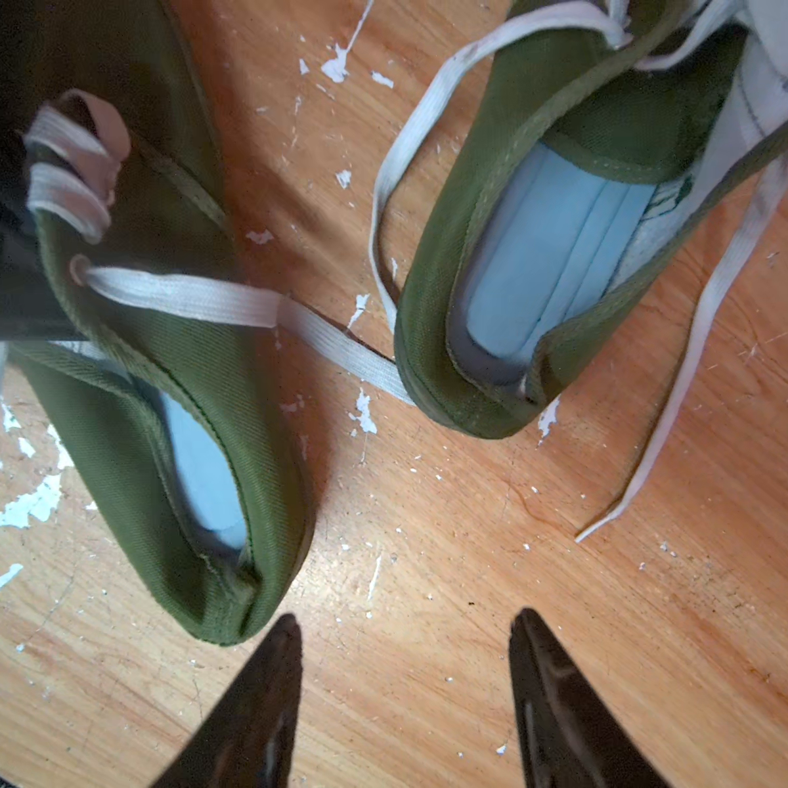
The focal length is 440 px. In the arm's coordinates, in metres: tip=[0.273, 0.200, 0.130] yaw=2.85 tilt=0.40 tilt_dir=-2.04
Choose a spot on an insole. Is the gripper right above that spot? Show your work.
Insole: pixel (565, 217)
Spot straight below the gripper: (394, 478)
Offset right in the picture ~ 0.070 m
Offset up in the picture ~ 0.109 m
Picture right, in the arm's axes = (cos(yaw), sin(yaw)) = (cos(2.85), sin(2.85)) = (-0.958, 0.287)
Picture up, in the arm's axes = (-sin(yaw), cos(yaw)) = (-0.287, -0.958)
Move = offset right * picture right + offset up * picture up = 0.070 * (-0.958, 0.287) + 0.109 * (-0.287, -0.958) = (-0.098, -0.084) m
Goal = tip + move = (0.273, 0.200) + (-0.098, -0.084) = (0.175, 0.116) m
Distance to move = sqrt((-0.098)**2 + (-0.084)**2) = 0.129 m
Lined up (within 0.02 m)? 0.129 >= 0.02, so no
